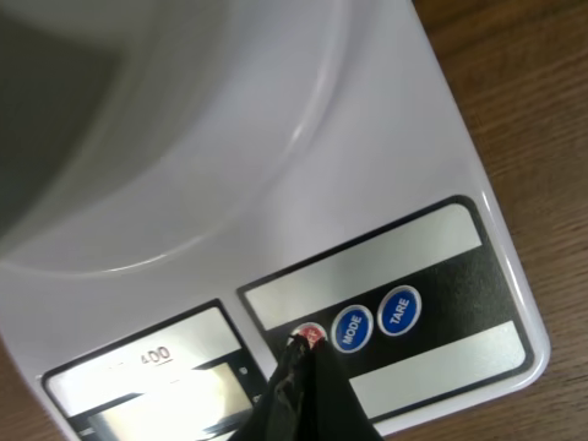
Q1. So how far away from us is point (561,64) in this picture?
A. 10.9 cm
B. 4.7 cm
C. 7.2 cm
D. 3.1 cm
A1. A

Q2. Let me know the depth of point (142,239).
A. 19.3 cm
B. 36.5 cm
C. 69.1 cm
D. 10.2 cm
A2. D

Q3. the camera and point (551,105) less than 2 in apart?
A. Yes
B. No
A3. B

